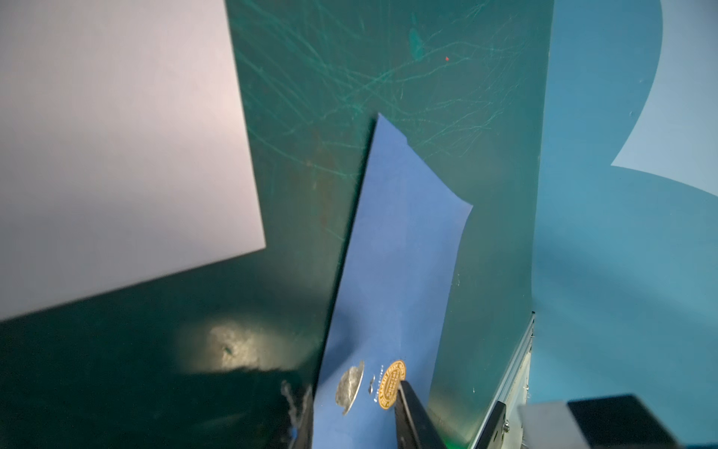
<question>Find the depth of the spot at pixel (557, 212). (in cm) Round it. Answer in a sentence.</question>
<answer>From where the picture was taken, the spot at pixel (557, 212) is about 38 centimetres away.</answer>
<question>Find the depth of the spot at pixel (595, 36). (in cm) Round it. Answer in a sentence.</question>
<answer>From where the picture was taken, the spot at pixel (595, 36) is about 30 centimetres away.</answer>
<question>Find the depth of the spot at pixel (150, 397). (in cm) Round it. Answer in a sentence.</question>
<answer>From where the picture was taken, the spot at pixel (150, 397) is about 6 centimetres away.</answer>
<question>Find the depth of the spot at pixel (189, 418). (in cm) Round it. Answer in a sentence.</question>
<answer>From where the picture was taken, the spot at pixel (189, 418) is about 7 centimetres away.</answer>
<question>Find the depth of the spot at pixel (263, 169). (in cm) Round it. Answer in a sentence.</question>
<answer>From where the picture was taken, the spot at pixel (263, 169) is about 7 centimetres away.</answer>
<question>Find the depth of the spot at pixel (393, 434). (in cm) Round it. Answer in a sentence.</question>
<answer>From where the picture was taken, the spot at pixel (393, 434) is about 15 centimetres away.</answer>
